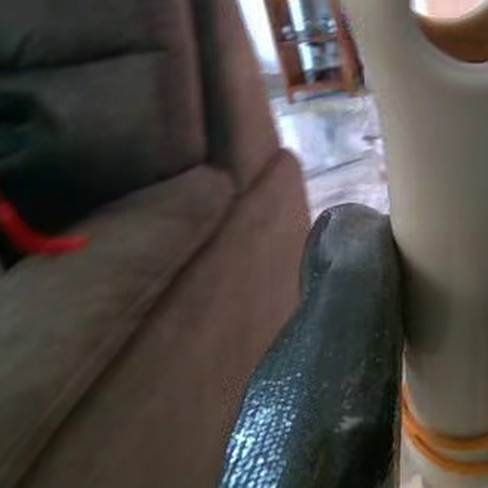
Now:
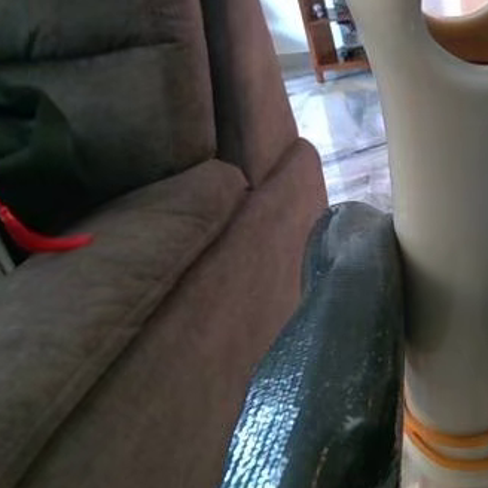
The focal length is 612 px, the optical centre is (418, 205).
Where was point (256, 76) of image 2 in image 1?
[243, 85]
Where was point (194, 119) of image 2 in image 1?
[184, 126]
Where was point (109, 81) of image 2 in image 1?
[100, 87]
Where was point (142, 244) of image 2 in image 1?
[137, 245]
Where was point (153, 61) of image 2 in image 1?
[145, 68]
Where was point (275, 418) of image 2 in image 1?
on the gripper
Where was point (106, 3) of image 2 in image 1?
[98, 12]
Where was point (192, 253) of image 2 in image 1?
[186, 254]
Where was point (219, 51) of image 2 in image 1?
[208, 60]
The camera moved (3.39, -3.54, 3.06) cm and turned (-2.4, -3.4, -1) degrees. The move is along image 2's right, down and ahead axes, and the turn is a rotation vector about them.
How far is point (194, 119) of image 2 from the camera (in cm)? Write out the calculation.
Same point in image 1: (184, 126)
Lens distortion: small
With the camera's turn undone = (184, 126) rotated by (2.4, 3.4, 1) degrees = (225, 98)
Disparity in x = 225 - 194 = 31 px
Pixels from centre = 225 - 418 = -193 px
Depth = (focal length * move right - pixels from centre * move ahead) / disparity = (612 * 3.39 - (-193) * 3.06) / 31 = (2074.68 - (-590.58)) / 31 = 2665.26 / 31 = 86.0 cm
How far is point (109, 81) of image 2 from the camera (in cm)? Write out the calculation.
Same point in image 1: (100, 87)
Lens distortion: small
With the camera's turn undone = (100, 87) rotated by (2.4, 3.4, 1) degrees = (144, 59)
Disparity in x = 144 - 109 = 35 px
Pixels from centre = 144 - 418 = -274 px
Depth = (focal length * move right - pixels from centre * move ahead) / disparity = (612 * 3.39 - (-274) * 3.06) / 35 = (2074.68 - (-838.44)) / 35 = 2913.12 / 35 = 83.2 cm
